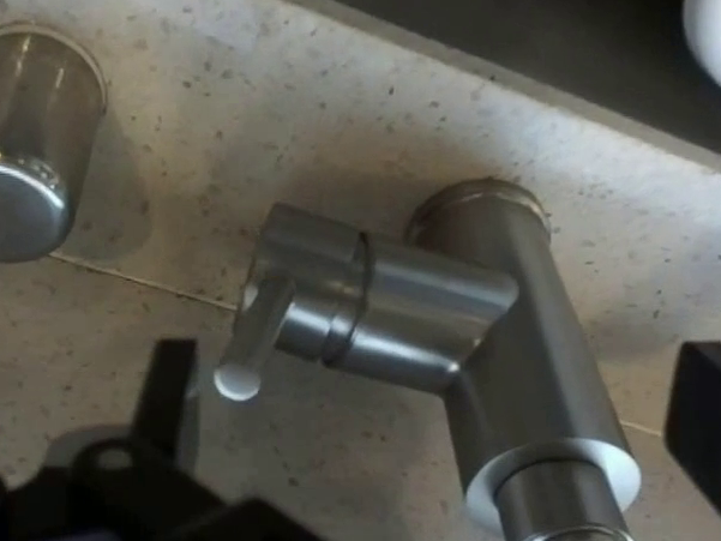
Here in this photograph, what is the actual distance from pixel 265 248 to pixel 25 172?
2.81 inches

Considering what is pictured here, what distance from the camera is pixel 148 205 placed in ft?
1.035

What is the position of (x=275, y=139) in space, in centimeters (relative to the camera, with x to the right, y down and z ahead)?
(-3.0, -4.5, 30.3)

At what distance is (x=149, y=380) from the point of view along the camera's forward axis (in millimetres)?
134

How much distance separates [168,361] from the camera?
0.140m

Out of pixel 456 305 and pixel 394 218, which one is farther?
pixel 394 218

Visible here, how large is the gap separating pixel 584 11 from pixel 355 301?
0.221 m

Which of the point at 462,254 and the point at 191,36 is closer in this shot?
the point at 191,36

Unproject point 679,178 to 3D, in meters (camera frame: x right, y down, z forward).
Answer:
(0.113, -0.033, 0.330)

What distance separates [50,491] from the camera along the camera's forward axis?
11.1cm

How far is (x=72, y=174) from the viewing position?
244 mm

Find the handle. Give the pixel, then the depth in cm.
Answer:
(253, 340), 21.8 cm

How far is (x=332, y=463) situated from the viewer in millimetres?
316

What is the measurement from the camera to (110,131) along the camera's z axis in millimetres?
295

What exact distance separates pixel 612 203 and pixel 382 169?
0.287 ft

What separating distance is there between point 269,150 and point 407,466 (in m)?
0.128

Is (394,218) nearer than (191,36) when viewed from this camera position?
No

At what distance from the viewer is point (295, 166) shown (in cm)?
31.1

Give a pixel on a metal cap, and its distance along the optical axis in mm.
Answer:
(7, 154), 228 mm
